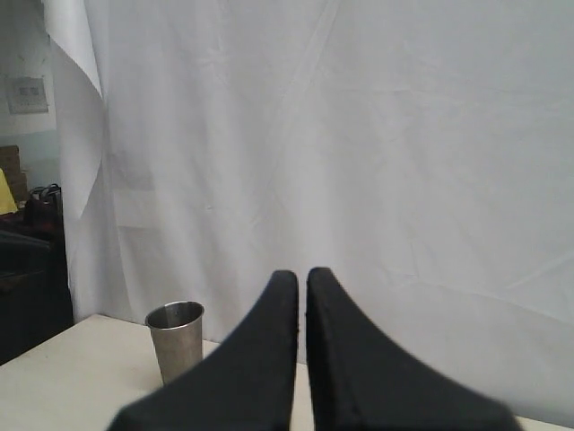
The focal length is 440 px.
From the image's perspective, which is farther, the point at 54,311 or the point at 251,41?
the point at 54,311

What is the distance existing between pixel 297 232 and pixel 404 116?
244 millimetres

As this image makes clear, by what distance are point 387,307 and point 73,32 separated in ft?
2.480

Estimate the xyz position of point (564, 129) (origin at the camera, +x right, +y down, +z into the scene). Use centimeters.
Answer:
(35.0, -8.5, 56.1)

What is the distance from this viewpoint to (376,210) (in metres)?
0.661

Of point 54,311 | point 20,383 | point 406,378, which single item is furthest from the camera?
point 54,311

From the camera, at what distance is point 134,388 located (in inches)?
28.69

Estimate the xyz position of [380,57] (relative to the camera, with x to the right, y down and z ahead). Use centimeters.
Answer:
(13.7, -20.2, 64.1)

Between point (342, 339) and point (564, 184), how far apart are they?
59.8 centimetres

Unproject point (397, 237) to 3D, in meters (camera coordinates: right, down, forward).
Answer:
(0.165, 0.059, 0.654)

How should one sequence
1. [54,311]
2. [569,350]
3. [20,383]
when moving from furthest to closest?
[54,311] > [20,383] > [569,350]

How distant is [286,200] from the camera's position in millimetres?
717

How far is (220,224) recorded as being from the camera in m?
0.778

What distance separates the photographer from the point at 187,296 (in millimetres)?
852

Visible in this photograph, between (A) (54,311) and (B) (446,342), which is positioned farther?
(A) (54,311)

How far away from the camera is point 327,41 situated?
669mm

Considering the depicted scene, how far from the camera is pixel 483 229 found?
60.9cm

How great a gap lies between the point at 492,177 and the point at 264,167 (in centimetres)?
34.1

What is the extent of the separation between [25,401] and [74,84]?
572 mm

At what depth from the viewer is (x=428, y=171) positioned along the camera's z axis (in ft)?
2.063

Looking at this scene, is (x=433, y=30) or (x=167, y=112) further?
(x=167, y=112)

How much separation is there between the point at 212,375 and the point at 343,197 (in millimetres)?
622

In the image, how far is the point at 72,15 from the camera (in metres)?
0.846
